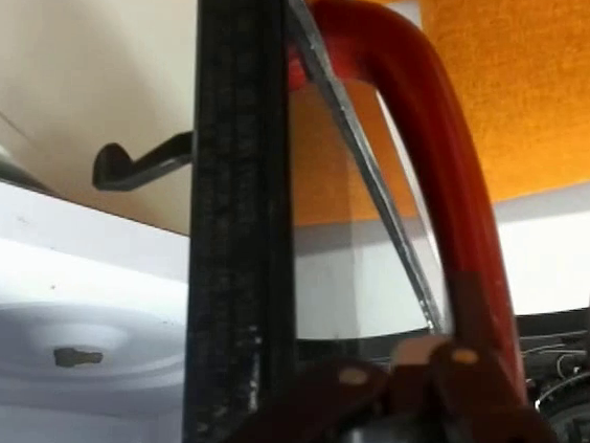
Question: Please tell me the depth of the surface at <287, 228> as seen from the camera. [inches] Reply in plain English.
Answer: The surface at <287, 228> is at a depth of 7.7 in.

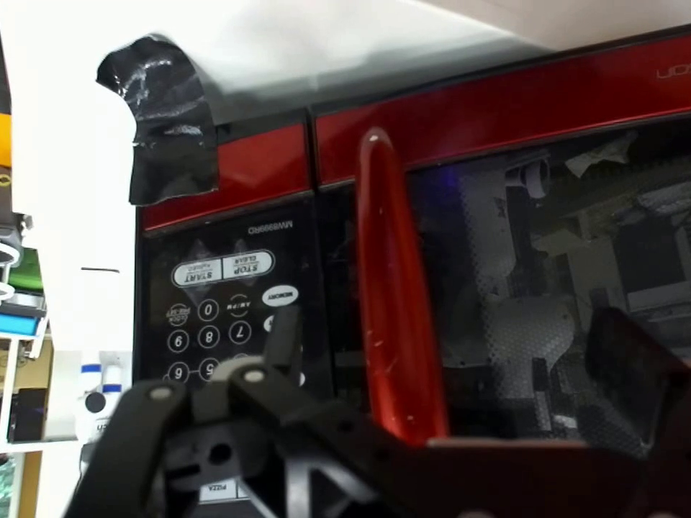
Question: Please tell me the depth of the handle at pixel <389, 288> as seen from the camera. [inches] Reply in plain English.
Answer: The handle at pixel <389, 288> is at a depth of 8.1 in.

